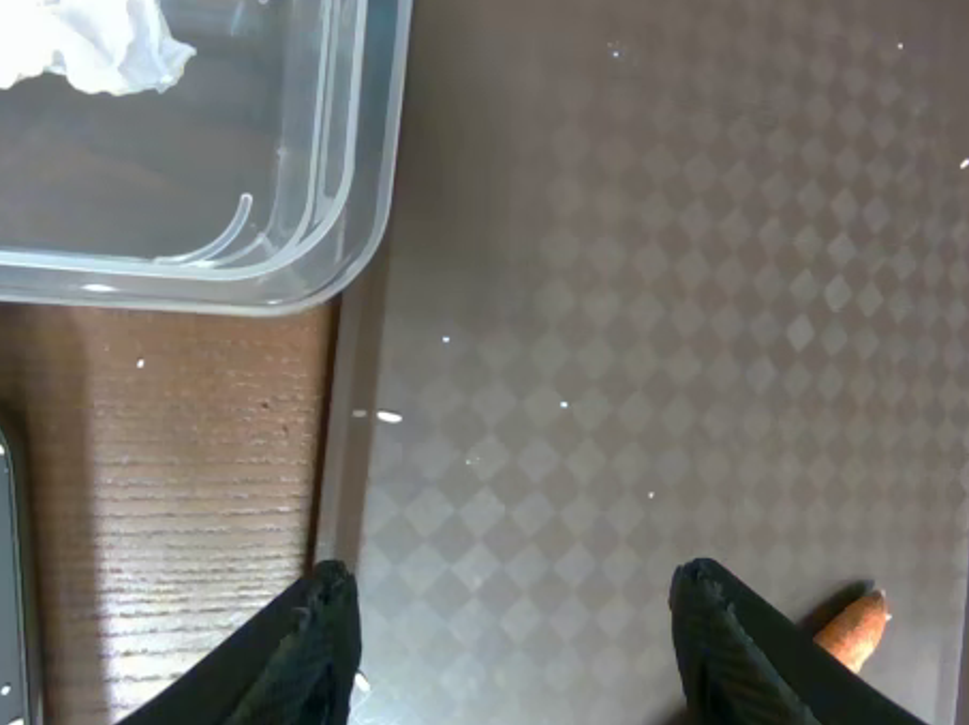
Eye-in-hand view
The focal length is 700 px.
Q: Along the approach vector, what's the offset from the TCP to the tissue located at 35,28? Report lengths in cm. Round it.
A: 8
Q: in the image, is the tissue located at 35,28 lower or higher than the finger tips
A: higher
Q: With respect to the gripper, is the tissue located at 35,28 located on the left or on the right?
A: left
